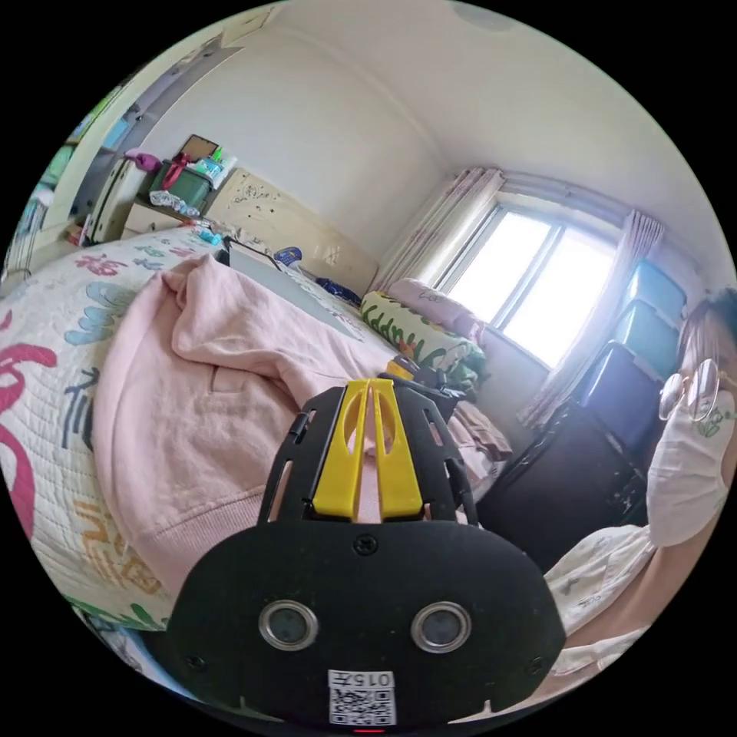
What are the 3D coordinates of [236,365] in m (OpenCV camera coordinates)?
(-0.156, -0.012, 0.222)

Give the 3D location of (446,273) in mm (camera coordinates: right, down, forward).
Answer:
(944, -1281, 2422)

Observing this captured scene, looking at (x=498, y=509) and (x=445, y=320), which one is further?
(x=445, y=320)

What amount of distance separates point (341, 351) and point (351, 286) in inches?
105.13

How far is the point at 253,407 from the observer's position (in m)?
0.191

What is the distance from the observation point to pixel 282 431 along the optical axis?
192 millimetres

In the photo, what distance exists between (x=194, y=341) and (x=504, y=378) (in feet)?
6.293

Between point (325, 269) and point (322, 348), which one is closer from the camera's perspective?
point (322, 348)

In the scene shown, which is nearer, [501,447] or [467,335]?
[501,447]

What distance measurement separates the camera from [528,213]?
5.819 feet

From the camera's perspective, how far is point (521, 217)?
1845 mm

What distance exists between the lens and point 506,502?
846 millimetres

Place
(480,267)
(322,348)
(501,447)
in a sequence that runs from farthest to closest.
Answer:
1. (480,267)
2. (501,447)
3. (322,348)

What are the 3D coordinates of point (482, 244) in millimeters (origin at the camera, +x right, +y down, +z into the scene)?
(1380, -1628, 2164)

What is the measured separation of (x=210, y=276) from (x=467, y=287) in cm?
261.4

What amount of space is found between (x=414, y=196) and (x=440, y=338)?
2.547m

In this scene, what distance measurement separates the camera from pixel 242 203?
1.528 m

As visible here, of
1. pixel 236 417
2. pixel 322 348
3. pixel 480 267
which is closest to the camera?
pixel 236 417

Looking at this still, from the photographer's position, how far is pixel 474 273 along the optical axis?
223.4cm

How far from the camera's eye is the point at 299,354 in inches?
11.91

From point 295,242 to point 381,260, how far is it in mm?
1289

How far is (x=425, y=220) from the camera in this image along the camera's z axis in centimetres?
232.8

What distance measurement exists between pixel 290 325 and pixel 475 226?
293.1 cm
